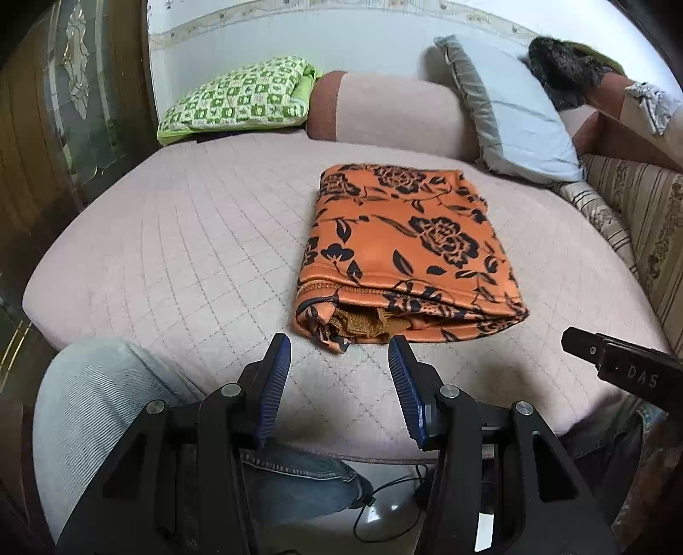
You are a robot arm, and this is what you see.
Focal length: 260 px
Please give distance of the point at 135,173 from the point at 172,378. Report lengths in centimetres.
74.5 centimetres.

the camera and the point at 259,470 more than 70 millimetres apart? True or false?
True.

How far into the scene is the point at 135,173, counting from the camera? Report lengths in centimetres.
56.0 centimetres.

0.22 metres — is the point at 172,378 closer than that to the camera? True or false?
True.

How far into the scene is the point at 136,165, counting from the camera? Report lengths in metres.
0.843 metres.

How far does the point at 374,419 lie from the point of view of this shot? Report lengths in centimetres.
20.2 centimetres.

